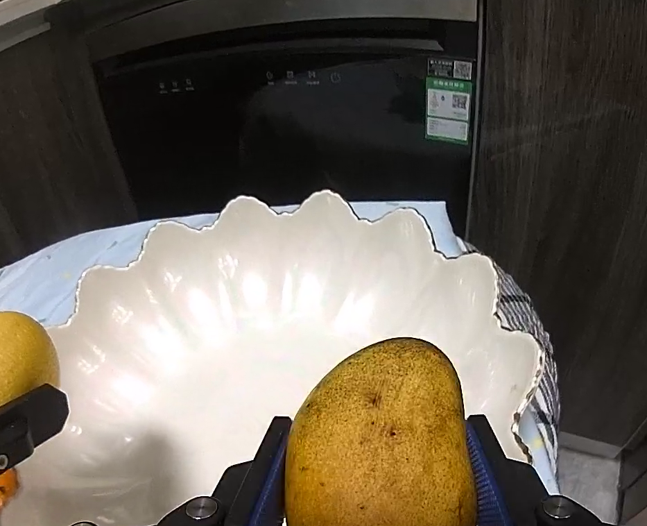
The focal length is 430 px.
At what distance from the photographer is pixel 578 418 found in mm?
536

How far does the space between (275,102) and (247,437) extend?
1.241 ft

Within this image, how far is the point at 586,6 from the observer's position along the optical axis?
10.09 inches

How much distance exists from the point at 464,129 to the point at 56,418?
1.287ft

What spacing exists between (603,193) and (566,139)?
65 mm

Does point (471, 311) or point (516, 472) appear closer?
point (516, 472)

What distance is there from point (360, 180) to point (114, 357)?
1.080ft

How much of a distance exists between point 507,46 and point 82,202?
2.268 ft

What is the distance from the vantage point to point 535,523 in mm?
61

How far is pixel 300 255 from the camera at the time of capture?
293 millimetres

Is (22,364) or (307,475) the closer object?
(307,475)

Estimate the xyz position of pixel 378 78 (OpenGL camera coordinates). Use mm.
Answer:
(50, 185, -398)

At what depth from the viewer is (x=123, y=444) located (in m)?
0.223

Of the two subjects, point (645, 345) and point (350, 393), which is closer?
point (350, 393)

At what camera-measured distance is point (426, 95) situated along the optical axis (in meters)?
0.383

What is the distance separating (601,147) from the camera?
1.050 ft

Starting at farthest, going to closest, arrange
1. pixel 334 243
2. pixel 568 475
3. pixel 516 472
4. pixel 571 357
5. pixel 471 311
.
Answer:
pixel 568 475 → pixel 571 357 → pixel 334 243 → pixel 471 311 → pixel 516 472

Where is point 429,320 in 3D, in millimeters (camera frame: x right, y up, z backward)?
(60, -32, -234)

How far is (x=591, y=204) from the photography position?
0.356 metres

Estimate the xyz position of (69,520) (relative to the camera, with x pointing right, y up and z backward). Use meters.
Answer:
(-0.135, -0.123, -0.160)

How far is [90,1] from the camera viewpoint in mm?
495

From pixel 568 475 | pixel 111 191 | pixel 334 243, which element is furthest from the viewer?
pixel 111 191

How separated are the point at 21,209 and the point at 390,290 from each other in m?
0.629
